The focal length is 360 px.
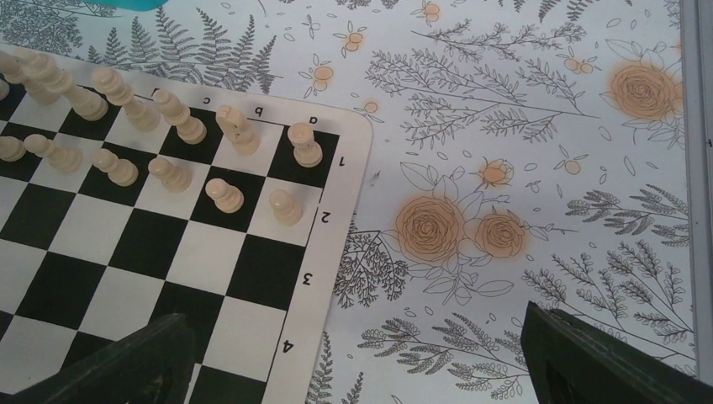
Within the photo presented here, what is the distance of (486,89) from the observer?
24.1 cm

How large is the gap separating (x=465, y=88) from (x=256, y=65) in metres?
0.145

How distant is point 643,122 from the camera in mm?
230

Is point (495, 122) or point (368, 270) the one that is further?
point (495, 122)

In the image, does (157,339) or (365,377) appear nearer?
(157,339)

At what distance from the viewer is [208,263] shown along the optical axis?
209mm

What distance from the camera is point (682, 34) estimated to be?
250 mm

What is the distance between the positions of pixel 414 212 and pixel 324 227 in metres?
0.054

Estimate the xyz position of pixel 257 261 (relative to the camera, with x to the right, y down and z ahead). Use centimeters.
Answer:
(-5.8, 3.2, 20.8)

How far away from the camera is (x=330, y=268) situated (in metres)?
0.206

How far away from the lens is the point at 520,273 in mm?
202

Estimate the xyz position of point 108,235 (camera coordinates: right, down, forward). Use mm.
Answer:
(-151, 18, 215)

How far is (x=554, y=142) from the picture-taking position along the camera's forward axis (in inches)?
8.94

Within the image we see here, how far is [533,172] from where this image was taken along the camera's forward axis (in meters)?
0.221

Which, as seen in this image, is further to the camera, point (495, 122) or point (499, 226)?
point (495, 122)

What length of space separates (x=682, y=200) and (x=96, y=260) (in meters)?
0.349

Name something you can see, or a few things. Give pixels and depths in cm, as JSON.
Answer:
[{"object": "floral cloth", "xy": [521, 168], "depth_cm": 22.2}]

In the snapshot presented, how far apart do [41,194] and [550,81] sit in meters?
0.338
